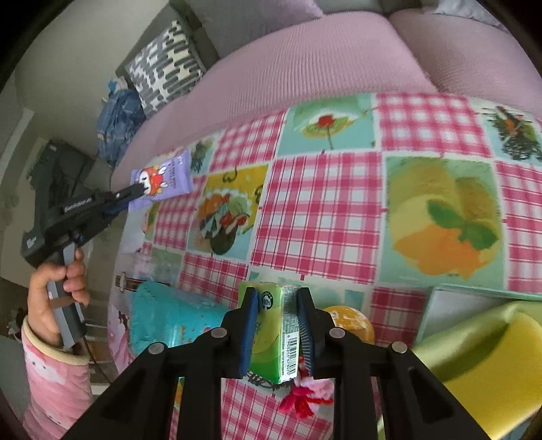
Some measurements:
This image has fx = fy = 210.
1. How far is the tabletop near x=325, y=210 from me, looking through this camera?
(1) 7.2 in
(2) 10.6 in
1
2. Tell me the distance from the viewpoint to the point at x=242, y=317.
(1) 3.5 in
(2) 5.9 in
1
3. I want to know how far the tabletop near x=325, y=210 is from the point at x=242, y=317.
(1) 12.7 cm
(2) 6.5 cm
1
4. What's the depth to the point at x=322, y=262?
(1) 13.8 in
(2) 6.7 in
2
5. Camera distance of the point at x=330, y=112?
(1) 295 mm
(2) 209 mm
2
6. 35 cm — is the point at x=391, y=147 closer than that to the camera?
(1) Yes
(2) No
1
